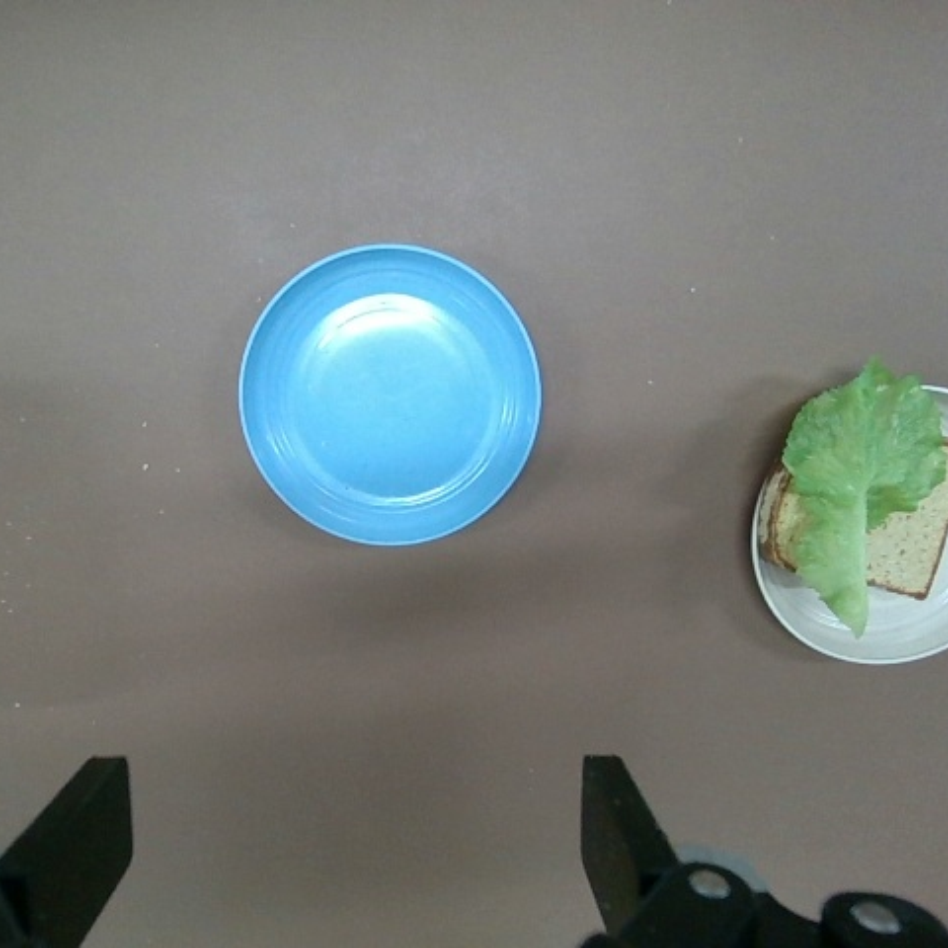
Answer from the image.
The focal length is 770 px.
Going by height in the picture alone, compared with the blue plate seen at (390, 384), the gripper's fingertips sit lower.
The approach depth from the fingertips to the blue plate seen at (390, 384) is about 36.4 centimeters.
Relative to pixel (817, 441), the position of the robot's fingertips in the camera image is lower.
